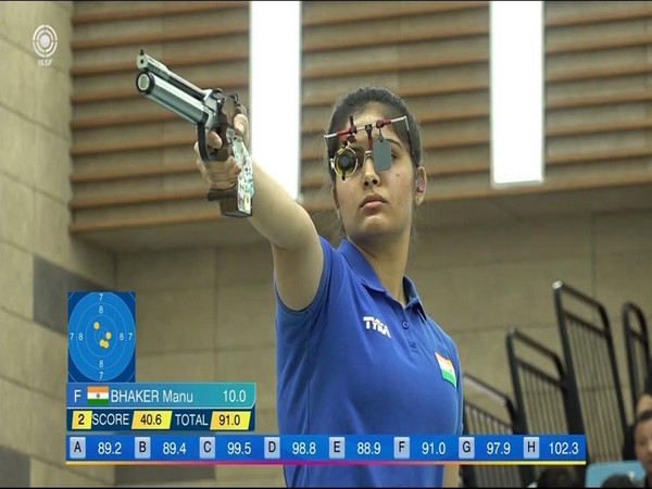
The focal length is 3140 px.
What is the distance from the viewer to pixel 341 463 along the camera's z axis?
3868mm

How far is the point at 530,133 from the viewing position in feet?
47.9

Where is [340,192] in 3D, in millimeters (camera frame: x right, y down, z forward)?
(20, -71, 4338)

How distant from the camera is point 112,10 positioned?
37.9 ft

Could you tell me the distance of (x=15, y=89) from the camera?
4.45 m

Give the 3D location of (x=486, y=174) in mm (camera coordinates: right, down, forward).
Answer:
(763, -334, 14927)

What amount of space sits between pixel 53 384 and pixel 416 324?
1.83 ft

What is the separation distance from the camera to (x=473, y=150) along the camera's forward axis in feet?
49.0

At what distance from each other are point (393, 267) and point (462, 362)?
1077 cm

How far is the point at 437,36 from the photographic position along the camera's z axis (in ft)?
49.8

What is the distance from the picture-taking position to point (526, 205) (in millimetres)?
15303

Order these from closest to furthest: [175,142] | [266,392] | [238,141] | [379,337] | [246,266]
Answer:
[238,141] → [379,337] → [266,392] → [175,142] → [246,266]

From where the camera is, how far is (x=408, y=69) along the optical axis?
15.2 metres

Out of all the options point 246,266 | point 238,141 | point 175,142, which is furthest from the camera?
point 246,266

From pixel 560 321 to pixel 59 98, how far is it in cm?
732

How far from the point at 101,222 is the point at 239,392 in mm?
4347

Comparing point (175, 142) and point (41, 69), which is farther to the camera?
point (175, 142)

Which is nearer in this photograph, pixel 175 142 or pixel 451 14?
pixel 175 142

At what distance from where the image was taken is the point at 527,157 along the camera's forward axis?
15.3 meters

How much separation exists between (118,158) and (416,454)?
7.99 metres

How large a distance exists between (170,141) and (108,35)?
2.04 metres

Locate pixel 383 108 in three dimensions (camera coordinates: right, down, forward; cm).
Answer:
(8, -20, 453)
